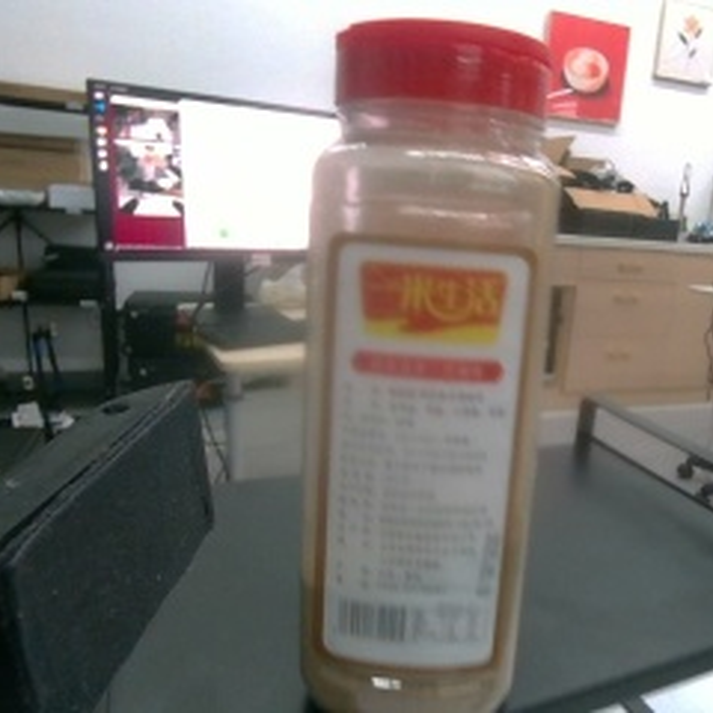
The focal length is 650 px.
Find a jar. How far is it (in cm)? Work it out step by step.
Position in the image: (435, 206)
Edges: (309, 359), (538, 376)
Size in pixels = √((538 - 309)² + (376 - 359)²) = 230 px
Real size ≈ 6.4 cm
Depth = focal length × real size / size in pixels = 650 × 6.4 / 230 = 18.1 cm
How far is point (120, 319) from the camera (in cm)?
264.4
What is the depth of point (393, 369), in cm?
17.6
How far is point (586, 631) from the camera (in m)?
0.253
